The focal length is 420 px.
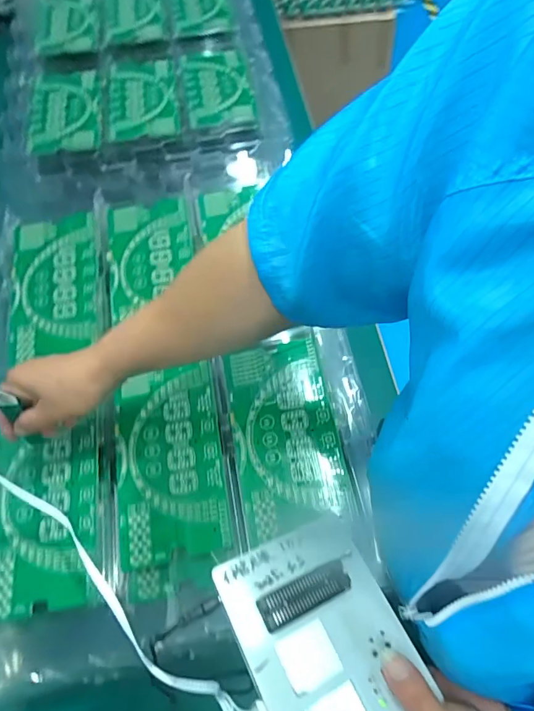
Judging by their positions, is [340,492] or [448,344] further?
[340,492]

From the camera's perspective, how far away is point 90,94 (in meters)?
0.844

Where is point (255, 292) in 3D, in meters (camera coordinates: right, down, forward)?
(-0.004, -0.045, 0.368)

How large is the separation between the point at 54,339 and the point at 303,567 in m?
0.442

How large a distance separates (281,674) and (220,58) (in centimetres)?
96.0

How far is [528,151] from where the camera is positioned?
6.69 inches

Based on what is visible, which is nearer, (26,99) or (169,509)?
(169,509)

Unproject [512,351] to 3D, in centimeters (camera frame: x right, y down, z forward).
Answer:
(11.2, 0.0, 18.0)

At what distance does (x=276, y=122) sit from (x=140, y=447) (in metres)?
0.565

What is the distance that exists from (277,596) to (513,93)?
1.003 ft

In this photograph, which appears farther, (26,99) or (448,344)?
(26,99)

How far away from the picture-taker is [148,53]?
2.953 feet

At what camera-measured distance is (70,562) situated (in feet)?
1.386

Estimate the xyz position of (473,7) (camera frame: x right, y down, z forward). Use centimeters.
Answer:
(9.7, -15.4, 20.9)

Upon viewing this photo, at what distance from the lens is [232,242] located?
1.184 feet

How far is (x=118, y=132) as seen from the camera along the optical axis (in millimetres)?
771

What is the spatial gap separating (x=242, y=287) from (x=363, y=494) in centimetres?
23.8

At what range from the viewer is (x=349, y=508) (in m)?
0.410

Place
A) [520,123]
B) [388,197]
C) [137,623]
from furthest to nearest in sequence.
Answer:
[137,623] → [388,197] → [520,123]

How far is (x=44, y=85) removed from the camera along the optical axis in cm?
87.0

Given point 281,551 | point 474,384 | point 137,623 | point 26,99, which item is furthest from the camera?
point 26,99

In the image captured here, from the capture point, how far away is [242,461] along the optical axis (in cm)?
45.9

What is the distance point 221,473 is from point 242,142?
0.538 meters
